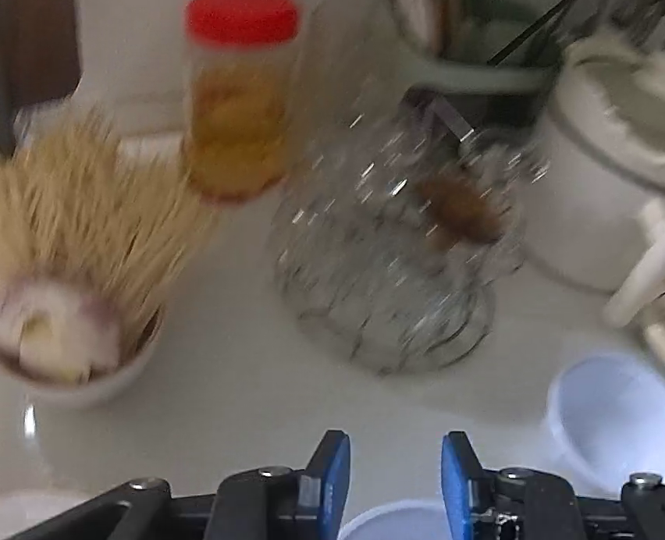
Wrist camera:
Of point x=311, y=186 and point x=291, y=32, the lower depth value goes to point x=311, y=186.
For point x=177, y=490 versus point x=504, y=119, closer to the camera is point x=177, y=490.
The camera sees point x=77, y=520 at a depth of 0.08 m.
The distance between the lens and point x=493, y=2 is 0.52 m.
